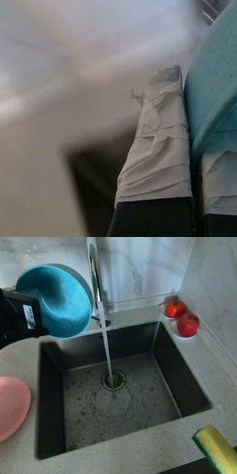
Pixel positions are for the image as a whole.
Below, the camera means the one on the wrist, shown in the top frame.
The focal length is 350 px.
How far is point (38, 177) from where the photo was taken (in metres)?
0.489

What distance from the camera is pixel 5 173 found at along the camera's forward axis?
1.655 ft

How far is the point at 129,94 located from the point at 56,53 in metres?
0.122

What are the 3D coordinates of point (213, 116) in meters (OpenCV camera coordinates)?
(0.026, -0.001, 0.095)

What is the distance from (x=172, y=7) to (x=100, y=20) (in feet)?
0.363

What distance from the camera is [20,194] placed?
0.481 m

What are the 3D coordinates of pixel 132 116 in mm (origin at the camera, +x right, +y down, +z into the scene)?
(22, -2, 505)

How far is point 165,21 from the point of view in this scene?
0.523m

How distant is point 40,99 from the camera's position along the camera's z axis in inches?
22.01

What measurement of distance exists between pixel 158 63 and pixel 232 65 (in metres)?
0.450

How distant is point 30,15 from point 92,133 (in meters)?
0.180

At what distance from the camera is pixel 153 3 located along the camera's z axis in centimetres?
49.6

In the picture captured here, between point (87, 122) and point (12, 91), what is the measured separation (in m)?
0.125

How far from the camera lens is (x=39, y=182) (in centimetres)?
48.4

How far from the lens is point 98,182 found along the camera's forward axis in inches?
18.25

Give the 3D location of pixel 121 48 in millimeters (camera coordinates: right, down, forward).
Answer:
(6, -108, 536)

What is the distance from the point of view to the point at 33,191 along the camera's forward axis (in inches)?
18.84

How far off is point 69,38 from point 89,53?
0.042 m
